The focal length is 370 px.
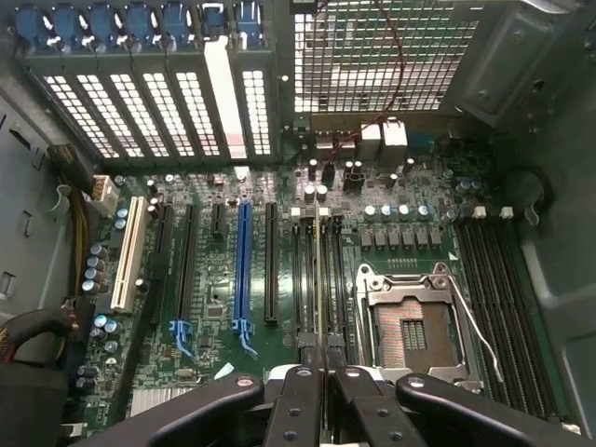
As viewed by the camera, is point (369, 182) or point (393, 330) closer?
point (393, 330)

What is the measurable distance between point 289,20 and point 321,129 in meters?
0.102

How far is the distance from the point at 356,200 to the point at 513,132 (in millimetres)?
125

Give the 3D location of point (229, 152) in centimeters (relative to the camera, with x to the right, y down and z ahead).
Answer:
(-5.4, -6.1, 29.6)

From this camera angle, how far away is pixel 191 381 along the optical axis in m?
0.236

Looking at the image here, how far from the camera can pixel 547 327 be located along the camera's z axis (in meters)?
0.251

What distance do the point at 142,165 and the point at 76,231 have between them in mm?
76

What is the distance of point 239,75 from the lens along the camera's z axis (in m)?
0.228

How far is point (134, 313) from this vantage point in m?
0.254

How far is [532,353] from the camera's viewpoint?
0.786 feet

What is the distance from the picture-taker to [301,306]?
255mm

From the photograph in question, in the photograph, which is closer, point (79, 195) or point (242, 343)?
point (242, 343)

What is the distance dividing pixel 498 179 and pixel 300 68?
0.607 feet

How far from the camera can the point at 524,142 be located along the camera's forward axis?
10.70 inches

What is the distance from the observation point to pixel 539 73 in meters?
0.222

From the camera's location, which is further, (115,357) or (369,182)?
(369,182)

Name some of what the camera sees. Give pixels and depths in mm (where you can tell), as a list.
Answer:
- case (372, 56): 241 mm
- thin red wire (402, 65)
- open silver processor socket (414, 325): 250 mm
- green motherboard (214, 269): 269 mm
- ram (321, 278)

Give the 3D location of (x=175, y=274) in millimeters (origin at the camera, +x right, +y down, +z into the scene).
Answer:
(-89, 34, 268)
